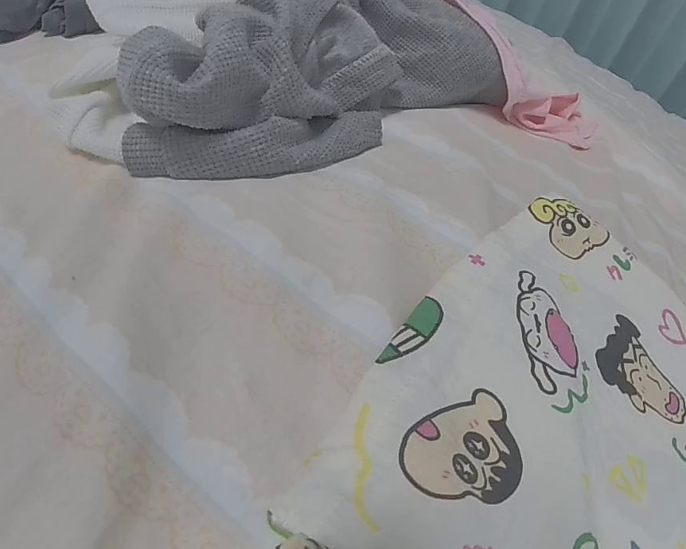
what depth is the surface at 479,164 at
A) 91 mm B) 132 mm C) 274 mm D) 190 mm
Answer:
C
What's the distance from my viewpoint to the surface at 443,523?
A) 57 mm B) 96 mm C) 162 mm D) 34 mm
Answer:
B
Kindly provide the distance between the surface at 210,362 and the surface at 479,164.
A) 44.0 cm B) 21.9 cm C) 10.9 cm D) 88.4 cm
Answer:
B
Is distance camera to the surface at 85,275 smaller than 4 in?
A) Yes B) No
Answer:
B
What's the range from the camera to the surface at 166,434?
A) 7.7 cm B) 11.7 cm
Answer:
B
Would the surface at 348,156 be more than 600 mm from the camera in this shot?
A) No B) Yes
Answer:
A
